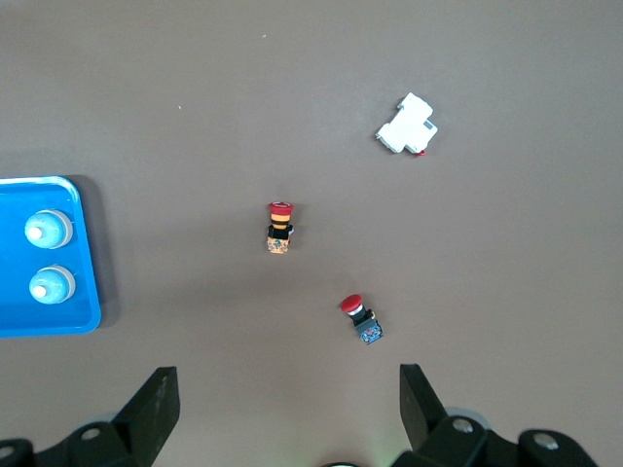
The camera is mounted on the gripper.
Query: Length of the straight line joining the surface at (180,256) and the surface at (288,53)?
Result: ~36.4 cm
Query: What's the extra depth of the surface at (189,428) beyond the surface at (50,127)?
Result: 10.0 cm behind.
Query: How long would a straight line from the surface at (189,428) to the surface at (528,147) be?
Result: It comes to 75.7 cm.
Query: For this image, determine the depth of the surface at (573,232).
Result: Approximately 60.1 cm.
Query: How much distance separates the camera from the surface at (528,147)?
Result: I'd say 57.7 cm.
